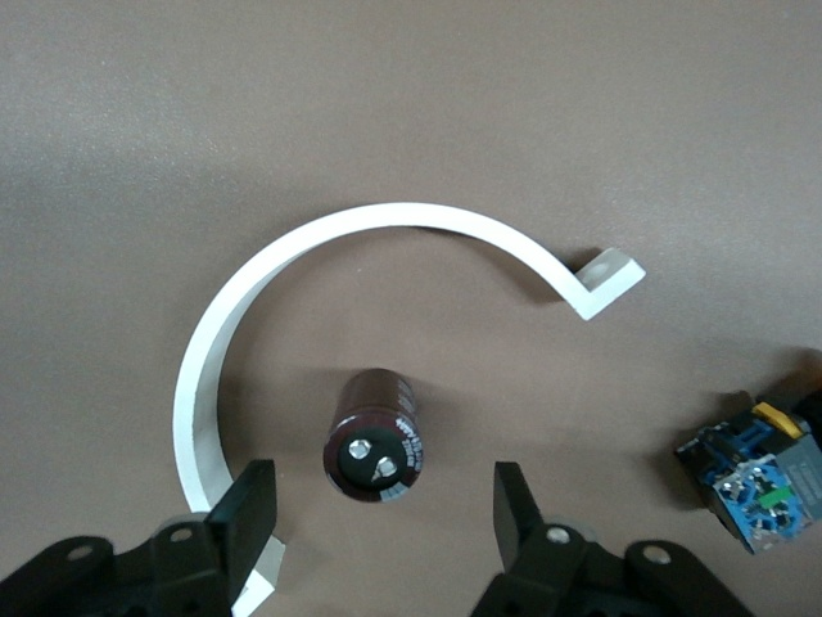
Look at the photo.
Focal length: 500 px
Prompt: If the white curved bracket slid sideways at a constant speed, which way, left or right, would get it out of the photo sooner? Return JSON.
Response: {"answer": "left"}

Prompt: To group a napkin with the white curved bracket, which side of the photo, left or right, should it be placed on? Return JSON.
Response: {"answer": "left"}

